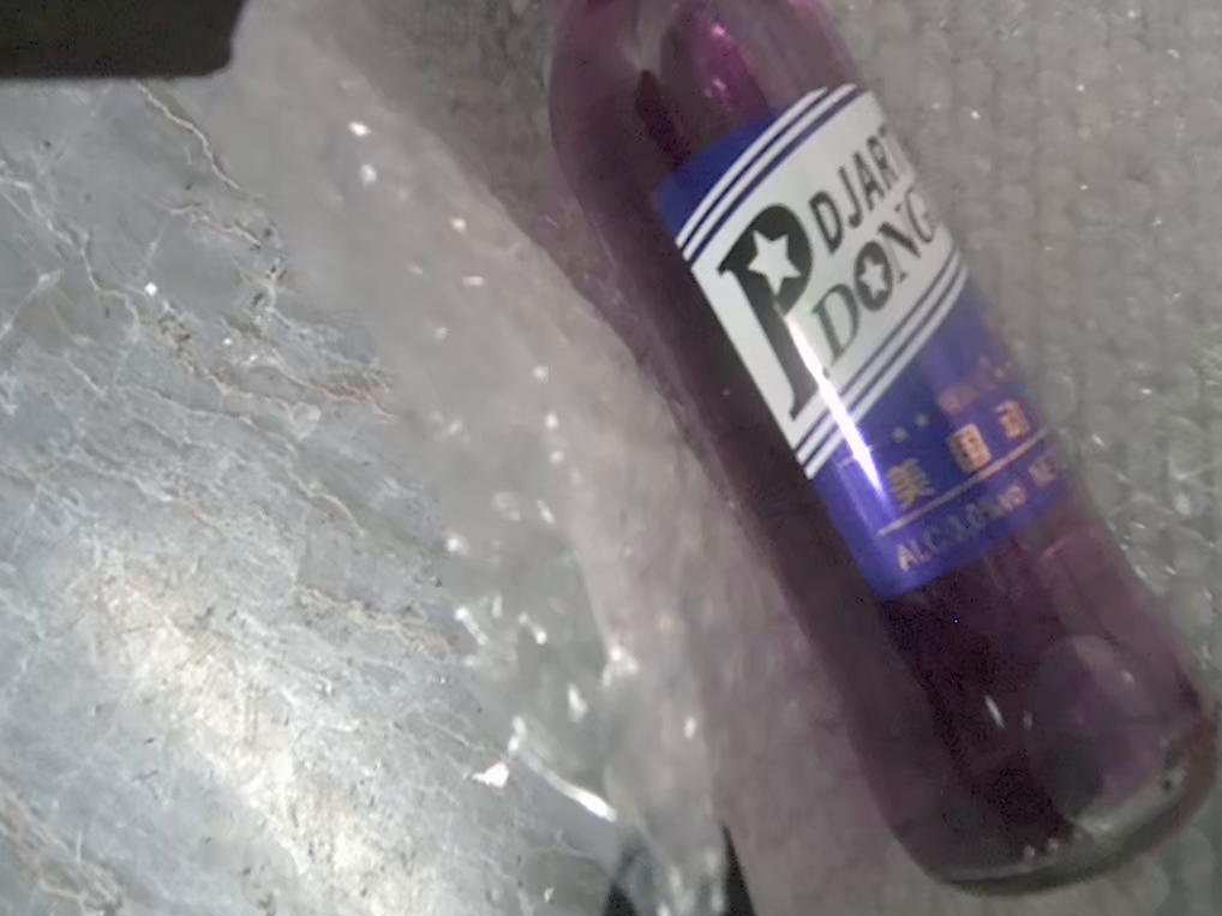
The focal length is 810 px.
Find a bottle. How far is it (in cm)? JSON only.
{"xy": [1030, 706], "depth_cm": 10.6}
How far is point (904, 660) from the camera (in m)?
0.112
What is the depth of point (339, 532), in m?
0.160
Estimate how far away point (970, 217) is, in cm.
17.7
